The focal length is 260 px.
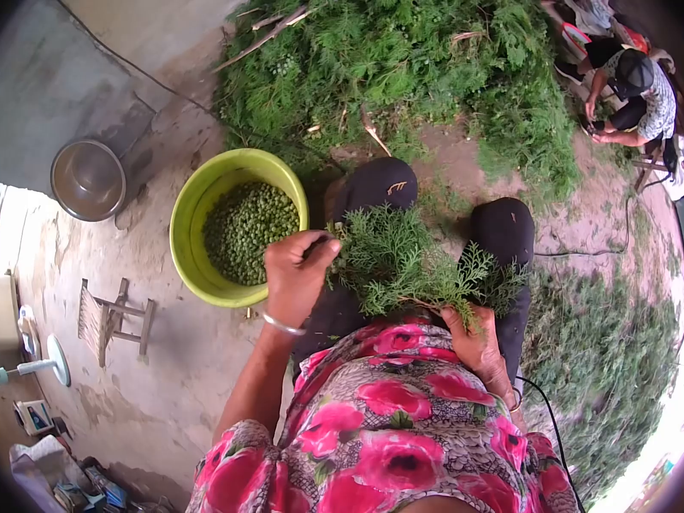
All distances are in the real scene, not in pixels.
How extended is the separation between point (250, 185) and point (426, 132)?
0.654m

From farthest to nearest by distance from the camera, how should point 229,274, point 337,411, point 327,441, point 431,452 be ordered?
point 229,274, point 337,411, point 327,441, point 431,452

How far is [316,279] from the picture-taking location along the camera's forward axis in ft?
0.938

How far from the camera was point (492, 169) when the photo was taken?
31.44 inches

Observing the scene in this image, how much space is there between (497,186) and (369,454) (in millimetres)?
934

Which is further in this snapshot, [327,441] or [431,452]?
[327,441]

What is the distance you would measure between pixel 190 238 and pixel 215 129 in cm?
49.6

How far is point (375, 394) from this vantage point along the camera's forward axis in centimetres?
22.0

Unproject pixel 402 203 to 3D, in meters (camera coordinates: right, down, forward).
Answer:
(0.095, -0.083, 0.401)

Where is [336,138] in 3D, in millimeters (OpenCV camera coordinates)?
(-19, -417, 869)

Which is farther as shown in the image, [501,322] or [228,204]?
[228,204]

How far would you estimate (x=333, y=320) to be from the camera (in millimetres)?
388

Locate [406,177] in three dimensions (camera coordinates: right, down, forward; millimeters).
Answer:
(107, -130, 412)

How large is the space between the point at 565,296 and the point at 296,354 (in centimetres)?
95.6

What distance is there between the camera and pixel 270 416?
0.986 feet

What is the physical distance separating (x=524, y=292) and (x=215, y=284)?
0.795 metres

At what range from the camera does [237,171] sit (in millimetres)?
790

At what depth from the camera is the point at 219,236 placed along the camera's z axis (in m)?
0.825

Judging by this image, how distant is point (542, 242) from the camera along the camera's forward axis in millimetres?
768

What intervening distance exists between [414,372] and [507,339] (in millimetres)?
195

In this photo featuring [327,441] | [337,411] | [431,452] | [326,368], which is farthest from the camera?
[326,368]

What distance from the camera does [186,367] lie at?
86.4cm

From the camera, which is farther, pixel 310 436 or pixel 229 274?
pixel 229 274
